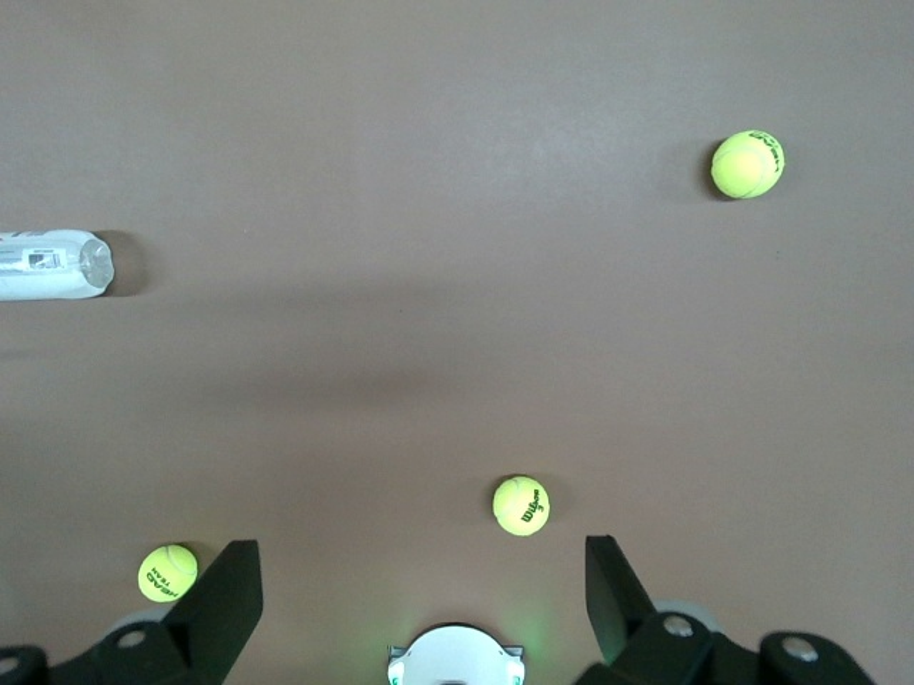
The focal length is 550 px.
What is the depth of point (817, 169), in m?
0.594
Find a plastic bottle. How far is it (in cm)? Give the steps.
Location: (46, 264)
Edges: (55, 230), (57, 298)
Apparent size = √((57 − 55)² + (298 − 230)²) = 68 px
True size ≈ 7.3 cm
Depth = focal length × true size ÷ apparent size = 550 × 7.3 ÷ 68 = 59.0 cm
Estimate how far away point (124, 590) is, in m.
0.753
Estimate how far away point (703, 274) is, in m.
0.627
